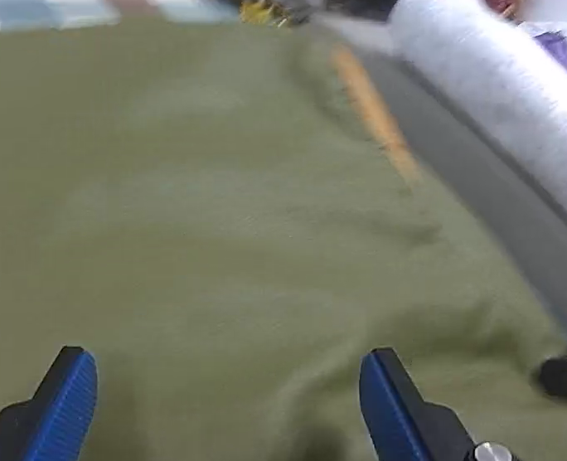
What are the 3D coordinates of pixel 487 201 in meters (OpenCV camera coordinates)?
(0.160, -0.022, 0.377)

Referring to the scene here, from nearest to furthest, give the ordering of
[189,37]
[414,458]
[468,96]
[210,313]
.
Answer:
[414,458], [210,313], [189,37], [468,96]

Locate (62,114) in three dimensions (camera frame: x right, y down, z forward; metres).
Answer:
(-0.100, -0.054, 0.215)

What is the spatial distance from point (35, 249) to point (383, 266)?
130 mm

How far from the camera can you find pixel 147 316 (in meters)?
0.152

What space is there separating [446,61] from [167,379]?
34.9 cm

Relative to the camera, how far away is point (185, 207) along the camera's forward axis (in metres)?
0.190

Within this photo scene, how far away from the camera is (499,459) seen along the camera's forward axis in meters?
0.075

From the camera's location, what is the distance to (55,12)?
0.447m

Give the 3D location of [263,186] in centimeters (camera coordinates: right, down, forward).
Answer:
(-0.8, -1.8, 21.0)

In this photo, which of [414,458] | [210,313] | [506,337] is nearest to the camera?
[414,458]

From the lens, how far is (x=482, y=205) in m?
0.380

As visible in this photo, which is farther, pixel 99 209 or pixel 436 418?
pixel 99 209

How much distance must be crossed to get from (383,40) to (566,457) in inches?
16.77

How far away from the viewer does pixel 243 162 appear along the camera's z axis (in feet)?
0.712

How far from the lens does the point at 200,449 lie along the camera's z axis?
0.124 m

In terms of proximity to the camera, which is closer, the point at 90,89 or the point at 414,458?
the point at 414,458

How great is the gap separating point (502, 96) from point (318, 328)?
0.273 meters

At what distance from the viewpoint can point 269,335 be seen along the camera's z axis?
0.155 metres

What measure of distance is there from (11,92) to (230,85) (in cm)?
11.3

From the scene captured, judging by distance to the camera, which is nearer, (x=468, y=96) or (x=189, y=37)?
(x=189, y=37)

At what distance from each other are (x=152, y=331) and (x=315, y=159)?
4.66 inches

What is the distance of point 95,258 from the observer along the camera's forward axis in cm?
16.5
